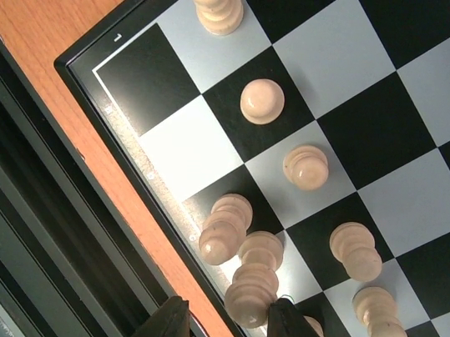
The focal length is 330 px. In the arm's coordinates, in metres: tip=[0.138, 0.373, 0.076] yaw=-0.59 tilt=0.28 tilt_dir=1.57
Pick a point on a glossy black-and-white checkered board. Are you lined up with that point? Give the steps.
Glossy black-and-white checkered board: at (386, 81)
Going straight down, the gripper lands at: (231, 315)
Error right in the image ≈ 0.048 m
Error up in the image ≈ 0.070 m
Image right, in the arm's axes = (cos(yaw), sin(yaw)) = (cos(-0.59), sin(-0.59)) = (0.831, -0.556)
Image up, in the arm's axes = (-sin(yaw), cos(yaw)) = (0.556, 0.831)
Move = error right * image right + error up * image up = 0.048 * (0.831, -0.556) + 0.070 * (0.556, 0.831) = (0.079, 0.031) m
Target = tip + move = (0.138, 0.373) + (0.079, 0.031) = (0.217, 0.404) m
Distance to move = sqrt(0.079^2 + 0.031^2) = 0.085 m
Lined up (within 0.02 m)? 0.085 >= 0.02, so no
